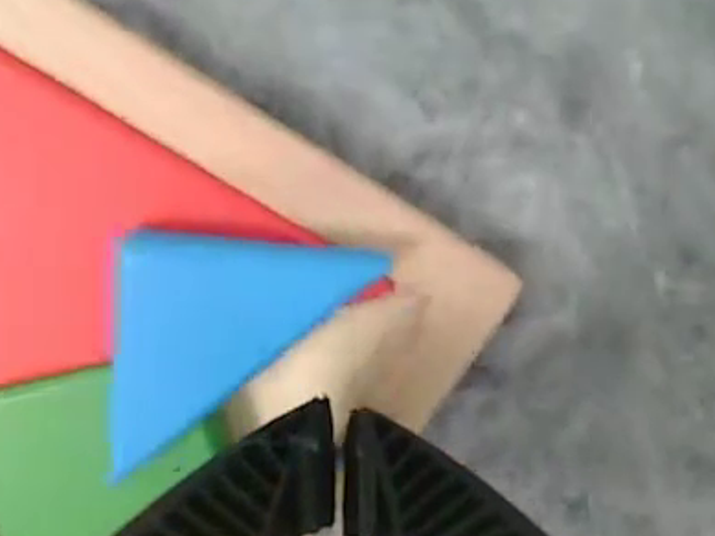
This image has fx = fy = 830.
Give me the range from the camera to the small blue triangle at (212, 333). Measure in cm. Roughly 11.6 cm
So how far is the spot at (543, 206) from the red triangle at (0, 206) (cm)? Roughly 7.7 cm
the depth at the red triangle at (0, 206) (cm)? Roughly 11.3 cm
What's the z-distance of the spot at (543, 206) from the camera (cm)? Roughly 12.5 cm
Estimate depth: the spot at (464, 151). Measure in cm. Roughly 12.3 cm
Along the viewing direction, how far away is the spot at (500, 412) (cm)? Roughly 13.4 cm
How much distance separates the camera from the spot at (89, 46) (cm)? Roughly 11.0 cm
